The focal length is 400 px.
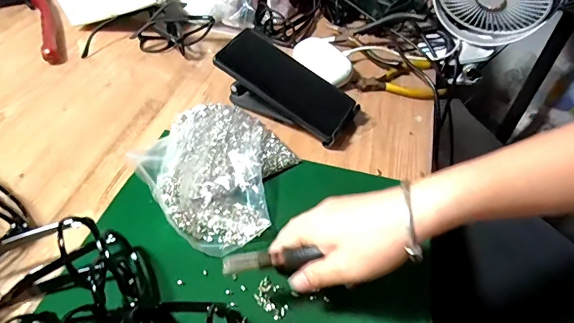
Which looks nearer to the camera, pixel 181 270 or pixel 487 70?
pixel 181 270

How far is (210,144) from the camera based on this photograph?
419 mm

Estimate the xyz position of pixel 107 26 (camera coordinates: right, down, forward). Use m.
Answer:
(-0.281, -0.211, 0.617)

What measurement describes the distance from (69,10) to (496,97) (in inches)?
50.97

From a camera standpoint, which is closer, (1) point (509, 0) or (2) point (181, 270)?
(2) point (181, 270)

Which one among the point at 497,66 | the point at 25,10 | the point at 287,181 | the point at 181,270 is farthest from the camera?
the point at 497,66

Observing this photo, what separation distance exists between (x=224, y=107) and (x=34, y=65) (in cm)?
31.3

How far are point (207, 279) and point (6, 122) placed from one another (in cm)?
33.9

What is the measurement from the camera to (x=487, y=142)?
0.938 m

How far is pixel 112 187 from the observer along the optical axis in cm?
41.2

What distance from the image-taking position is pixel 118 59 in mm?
575

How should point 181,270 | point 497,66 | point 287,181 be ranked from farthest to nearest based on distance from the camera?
point 497,66
point 287,181
point 181,270

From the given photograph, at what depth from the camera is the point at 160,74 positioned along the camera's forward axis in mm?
551

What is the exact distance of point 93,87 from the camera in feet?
1.738

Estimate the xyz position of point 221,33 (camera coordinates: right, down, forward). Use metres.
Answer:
(-0.103, -0.200, 0.620)

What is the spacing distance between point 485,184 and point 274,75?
284 mm

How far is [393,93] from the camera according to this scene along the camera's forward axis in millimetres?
523

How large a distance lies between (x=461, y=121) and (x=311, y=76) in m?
0.608

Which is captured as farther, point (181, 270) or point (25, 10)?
point (25, 10)

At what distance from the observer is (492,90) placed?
53.14 inches

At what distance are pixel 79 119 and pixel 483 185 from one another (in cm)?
45.2

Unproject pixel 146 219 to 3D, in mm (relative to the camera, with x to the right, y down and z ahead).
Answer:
(-139, 57, 391)

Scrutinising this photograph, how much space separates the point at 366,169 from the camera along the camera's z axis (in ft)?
1.429
